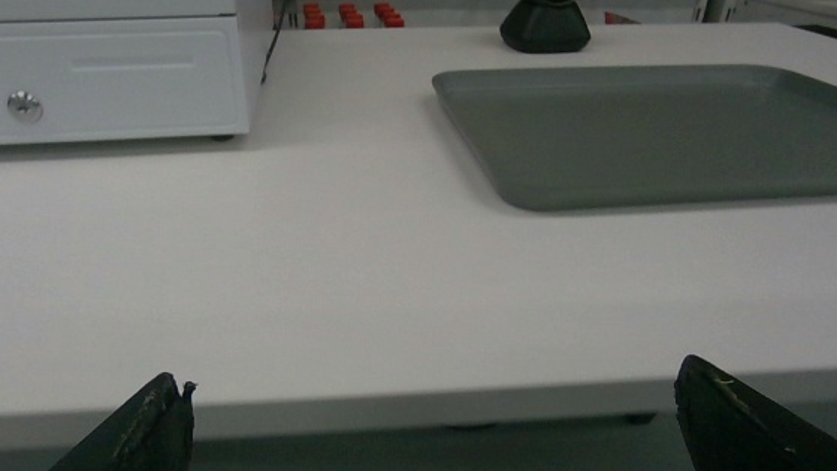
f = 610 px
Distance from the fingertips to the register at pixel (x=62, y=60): 41.1 cm.
